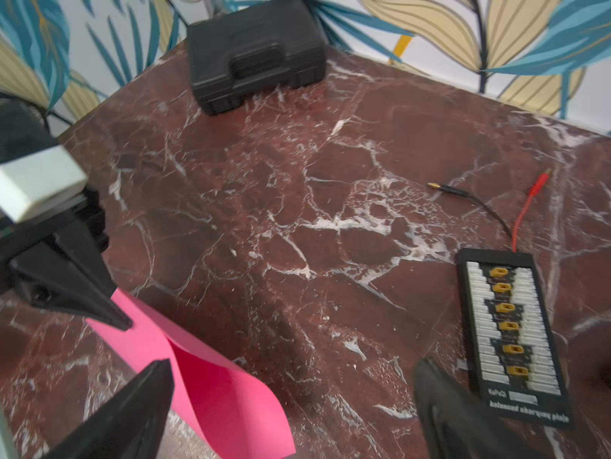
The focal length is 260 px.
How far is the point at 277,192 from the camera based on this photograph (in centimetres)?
37.2

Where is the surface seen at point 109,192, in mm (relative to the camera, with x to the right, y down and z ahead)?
(-325, -57, 406)

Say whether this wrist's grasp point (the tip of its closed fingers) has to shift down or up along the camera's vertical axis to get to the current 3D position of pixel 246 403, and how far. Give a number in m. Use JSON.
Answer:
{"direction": "down", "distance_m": 0.079}

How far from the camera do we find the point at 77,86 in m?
0.530

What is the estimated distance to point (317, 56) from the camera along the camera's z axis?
42.3cm

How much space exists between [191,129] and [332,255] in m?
0.337

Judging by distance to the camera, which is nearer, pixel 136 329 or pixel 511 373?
pixel 136 329

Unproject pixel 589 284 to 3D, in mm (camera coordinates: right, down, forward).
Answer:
(291, 52, 284)

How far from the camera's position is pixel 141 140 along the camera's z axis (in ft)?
1.489

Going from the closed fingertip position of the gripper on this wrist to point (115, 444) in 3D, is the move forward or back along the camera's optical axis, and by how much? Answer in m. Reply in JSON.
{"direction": "back", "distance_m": 0.031}

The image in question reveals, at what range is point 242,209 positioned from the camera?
36.6 centimetres

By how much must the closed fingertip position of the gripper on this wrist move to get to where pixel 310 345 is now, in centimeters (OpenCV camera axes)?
(1.0, 6.7, 18.6)

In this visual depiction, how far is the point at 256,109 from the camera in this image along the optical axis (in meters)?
0.454

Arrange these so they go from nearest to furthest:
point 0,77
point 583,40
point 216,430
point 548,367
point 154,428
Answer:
point 154,428
point 216,430
point 548,367
point 583,40
point 0,77

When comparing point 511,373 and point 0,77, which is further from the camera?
point 0,77

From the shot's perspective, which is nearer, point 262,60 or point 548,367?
point 548,367

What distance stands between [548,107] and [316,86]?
353mm

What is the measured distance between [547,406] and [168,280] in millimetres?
402

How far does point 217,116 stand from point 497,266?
18.19 inches

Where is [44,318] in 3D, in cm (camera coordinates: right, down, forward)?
(-34.7, 11.1, 32.2)

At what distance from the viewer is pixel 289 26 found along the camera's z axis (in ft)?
1.433

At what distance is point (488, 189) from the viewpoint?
1.121 feet

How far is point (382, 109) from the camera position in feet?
1.383

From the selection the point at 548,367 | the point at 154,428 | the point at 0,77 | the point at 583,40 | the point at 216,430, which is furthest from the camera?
the point at 0,77

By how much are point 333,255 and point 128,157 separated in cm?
39.7

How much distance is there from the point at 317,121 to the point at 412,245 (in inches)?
9.44

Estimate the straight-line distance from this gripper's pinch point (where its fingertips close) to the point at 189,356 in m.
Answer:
0.130
